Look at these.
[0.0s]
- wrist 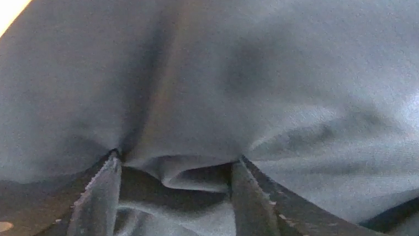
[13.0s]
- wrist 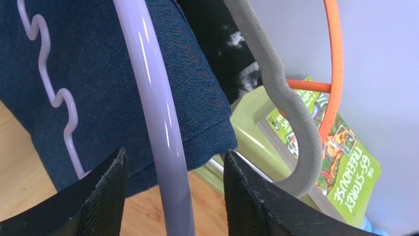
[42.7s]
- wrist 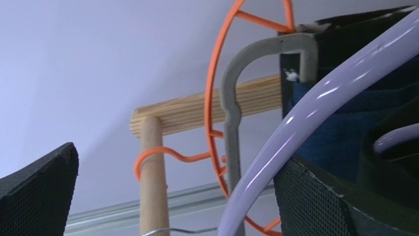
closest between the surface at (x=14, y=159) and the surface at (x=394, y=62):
surface at (x=394, y=62)
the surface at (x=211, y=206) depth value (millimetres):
683
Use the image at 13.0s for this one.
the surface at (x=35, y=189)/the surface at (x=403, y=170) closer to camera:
surface at (x=35, y=189)
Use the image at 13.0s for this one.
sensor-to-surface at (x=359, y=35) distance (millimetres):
527
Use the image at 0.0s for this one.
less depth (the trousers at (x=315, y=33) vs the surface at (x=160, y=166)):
trousers at (x=315, y=33)
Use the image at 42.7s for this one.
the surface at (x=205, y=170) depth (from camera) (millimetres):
669
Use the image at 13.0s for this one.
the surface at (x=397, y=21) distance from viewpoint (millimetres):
494
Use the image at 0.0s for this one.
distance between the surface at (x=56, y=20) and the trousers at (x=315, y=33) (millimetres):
81
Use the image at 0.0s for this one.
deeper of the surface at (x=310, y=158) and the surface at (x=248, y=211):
surface at (x=310, y=158)
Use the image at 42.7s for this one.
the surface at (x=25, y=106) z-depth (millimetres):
579
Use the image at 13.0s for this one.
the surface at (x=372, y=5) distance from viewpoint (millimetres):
492
